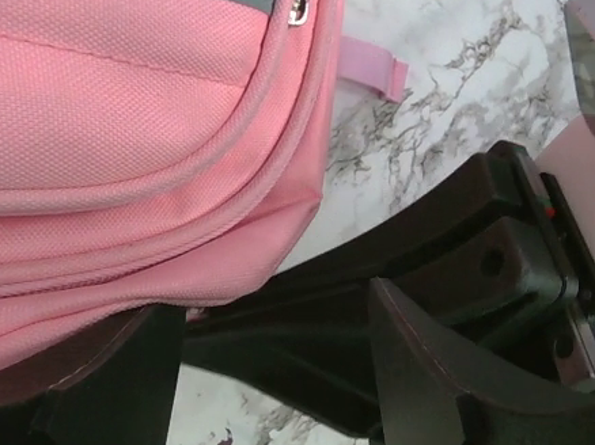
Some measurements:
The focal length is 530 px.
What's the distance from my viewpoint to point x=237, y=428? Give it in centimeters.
30.4 cm
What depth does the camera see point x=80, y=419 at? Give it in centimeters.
7.7 cm
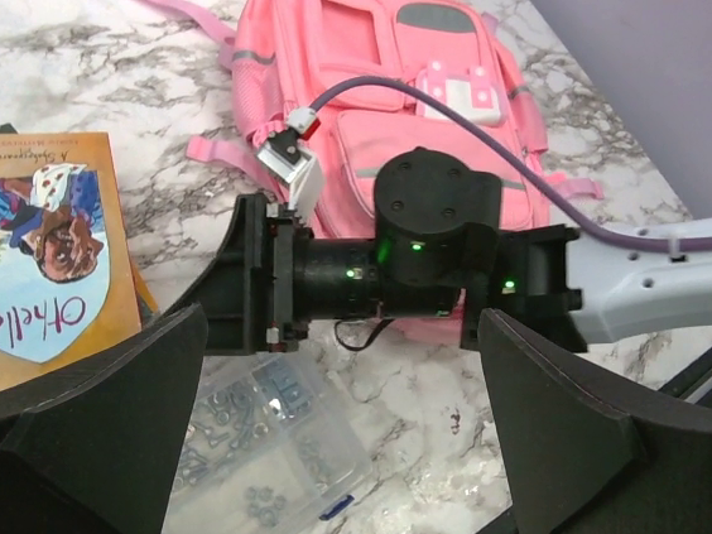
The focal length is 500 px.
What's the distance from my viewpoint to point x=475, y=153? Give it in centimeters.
53.5 cm
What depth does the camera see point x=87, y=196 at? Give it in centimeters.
38.9 cm
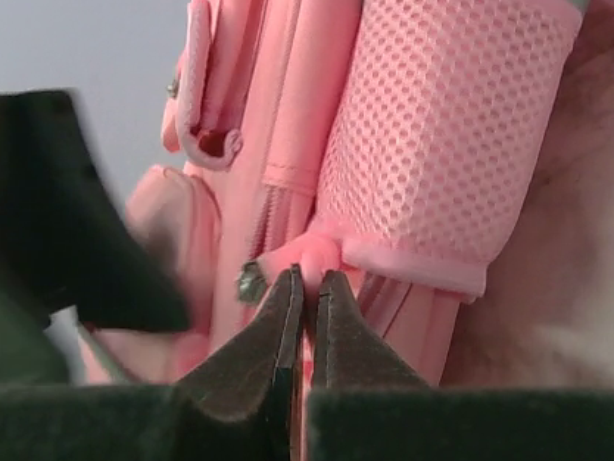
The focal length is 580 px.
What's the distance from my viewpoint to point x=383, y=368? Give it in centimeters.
8.4 cm
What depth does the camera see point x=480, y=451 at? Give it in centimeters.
3.1 cm
